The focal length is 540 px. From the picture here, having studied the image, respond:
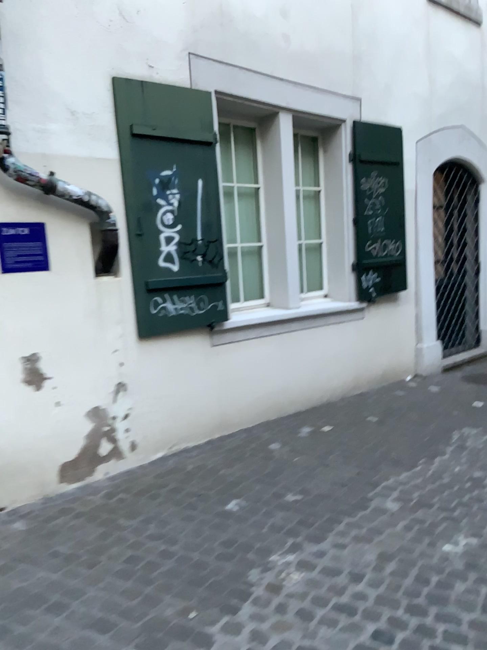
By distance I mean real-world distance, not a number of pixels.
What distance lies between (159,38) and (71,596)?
11.0 ft

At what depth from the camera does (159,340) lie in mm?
3764

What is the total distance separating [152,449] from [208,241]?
152 cm

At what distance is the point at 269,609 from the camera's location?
2082 millimetres

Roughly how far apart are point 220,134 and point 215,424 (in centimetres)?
241

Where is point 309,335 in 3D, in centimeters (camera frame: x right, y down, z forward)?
(61, 16, 490)

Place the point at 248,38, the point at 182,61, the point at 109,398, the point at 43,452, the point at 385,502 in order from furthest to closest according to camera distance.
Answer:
1. the point at 248,38
2. the point at 182,61
3. the point at 109,398
4. the point at 43,452
5. the point at 385,502

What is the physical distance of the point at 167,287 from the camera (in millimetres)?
3734

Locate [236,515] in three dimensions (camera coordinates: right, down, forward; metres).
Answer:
(-0.03, 1.04, 2.86)

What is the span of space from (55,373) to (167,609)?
1614 mm

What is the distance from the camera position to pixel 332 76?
16.3 ft

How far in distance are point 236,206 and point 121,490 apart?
257 centimetres

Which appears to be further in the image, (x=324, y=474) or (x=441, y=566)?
(x=324, y=474)

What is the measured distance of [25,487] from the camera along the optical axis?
10.2 ft

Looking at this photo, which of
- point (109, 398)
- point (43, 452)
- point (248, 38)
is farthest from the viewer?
point (248, 38)

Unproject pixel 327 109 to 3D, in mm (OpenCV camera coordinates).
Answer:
(772, -1897, 4922)

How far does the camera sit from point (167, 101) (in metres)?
3.69

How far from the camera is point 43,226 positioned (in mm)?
3152

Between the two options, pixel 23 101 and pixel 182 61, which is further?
pixel 182 61

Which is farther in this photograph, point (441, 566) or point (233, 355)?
point (233, 355)

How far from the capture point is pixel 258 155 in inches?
184

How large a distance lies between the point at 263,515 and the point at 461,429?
80.8 inches

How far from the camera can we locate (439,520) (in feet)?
8.93
